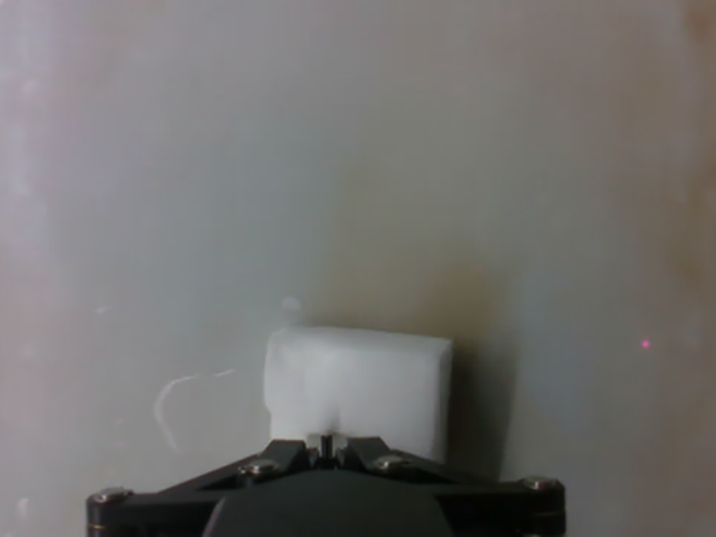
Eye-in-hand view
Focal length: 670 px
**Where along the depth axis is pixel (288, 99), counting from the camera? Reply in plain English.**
It's roughly 279 mm from the lens.

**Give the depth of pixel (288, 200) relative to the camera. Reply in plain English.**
Roughly 279 mm from the viewpoint.

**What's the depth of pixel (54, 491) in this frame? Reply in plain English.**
It's 287 mm away.

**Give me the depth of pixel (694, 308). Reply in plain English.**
Depth: 263 mm.

